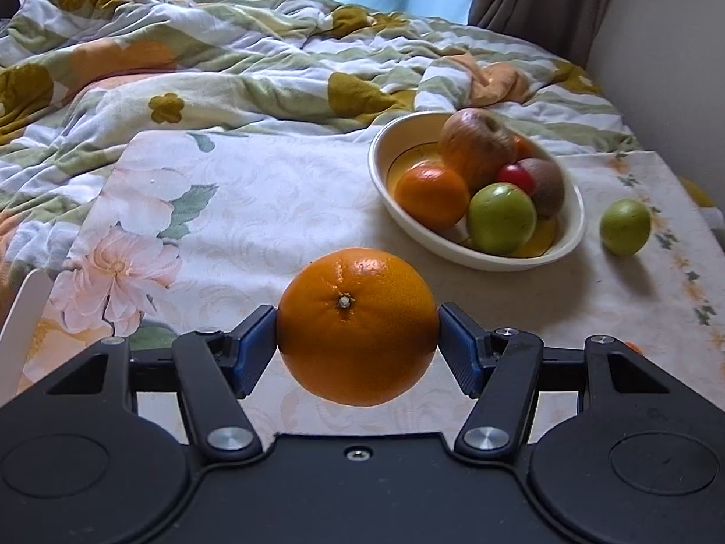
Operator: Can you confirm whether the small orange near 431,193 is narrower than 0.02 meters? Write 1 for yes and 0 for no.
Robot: 0
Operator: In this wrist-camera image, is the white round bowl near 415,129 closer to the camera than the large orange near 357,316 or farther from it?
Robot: Farther.
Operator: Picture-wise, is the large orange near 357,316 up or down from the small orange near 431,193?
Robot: Down.
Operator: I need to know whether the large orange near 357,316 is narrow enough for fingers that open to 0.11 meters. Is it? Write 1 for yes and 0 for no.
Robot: 1
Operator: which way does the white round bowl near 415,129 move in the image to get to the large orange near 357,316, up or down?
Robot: Down.
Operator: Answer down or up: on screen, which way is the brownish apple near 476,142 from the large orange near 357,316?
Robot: Up.
